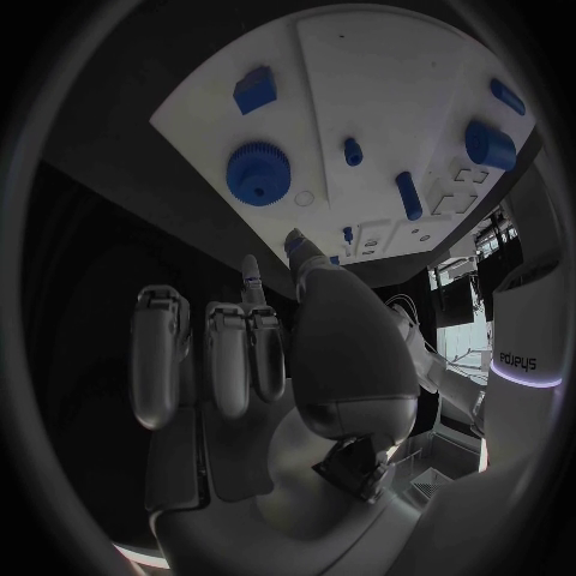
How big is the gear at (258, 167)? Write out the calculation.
True size ≈ 4.9 cm
Opposite edges: (258, 142), (258, 205)
Size in pixels = 205 − 142 = 63 px
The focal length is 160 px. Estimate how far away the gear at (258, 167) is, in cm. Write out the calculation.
Depth = focal length × true size ÷ size in pixels = 160 × 4.9 ÷ 63 = 12.4 cm
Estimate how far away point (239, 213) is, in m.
0.189
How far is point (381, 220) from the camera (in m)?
0.214
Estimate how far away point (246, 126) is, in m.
0.096
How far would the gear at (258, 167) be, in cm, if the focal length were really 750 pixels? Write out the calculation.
Depth = focal length × true size ÷ size in pixels = 750 × 4.9 ÷ 63 = 58.3 cm
